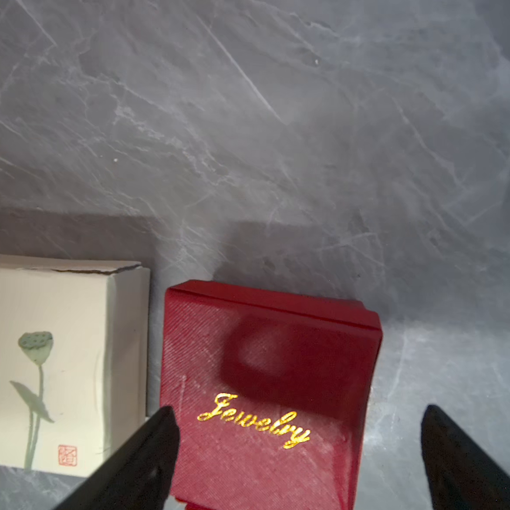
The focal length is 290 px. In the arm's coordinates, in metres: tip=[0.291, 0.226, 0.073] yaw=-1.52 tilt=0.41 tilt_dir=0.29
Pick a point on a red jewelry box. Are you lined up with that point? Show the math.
Red jewelry box: at (270, 398)
Where the gripper would land: (305, 395)
Offset right in the image ~ -0.014 m
Offset up in the image ~ -0.002 m
Image right, in the arm's axes = (cos(yaw), sin(yaw)) = (cos(-1.52), sin(-1.52)) = (0.051, -0.999)
Image up, in the arm's axes = (-sin(yaw), cos(yaw)) = (0.999, 0.051)
Move = offset right * image right + offset up * image up = -0.014 * (0.051, -0.999) + (-0.002) * (0.999, 0.051) = (-0.003, 0.014) m
Target = tip + move = (0.291, 0.226) + (-0.003, 0.014) = (0.288, 0.240) m
Distance to move = sqrt((-0.003)**2 + 0.014**2) = 0.014 m
Lined up (within 0.02 m)? 0.014 < 0.02, so yes
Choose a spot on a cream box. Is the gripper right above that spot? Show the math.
Cream box: at (17, 353)
Where the gripper would land: (305, 395)
Offset right in the image ~ -0.128 m
Offset up in the image ~ 0.006 m
Image right, in the arm's axes = (cos(yaw), sin(yaw)) = (cos(-1.52), sin(-1.52)) = (0.051, -0.999)
Image up, in the arm's axes = (-sin(yaw), cos(yaw)) = (0.999, 0.051)
Move = offset right * image right + offset up * image up = -0.128 * (0.051, -0.999) + 0.006 * (0.999, 0.051) = (-0.001, 0.128) m
Target = tip + move = (0.291, 0.226) + (-0.001, 0.128) = (0.290, 0.354) m
Distance to move = sqrt((-0.001)**2 + 0.128**2) = 0.128 m
Lined up (within 0.02 m)? 0.128 >= 0.02, so no
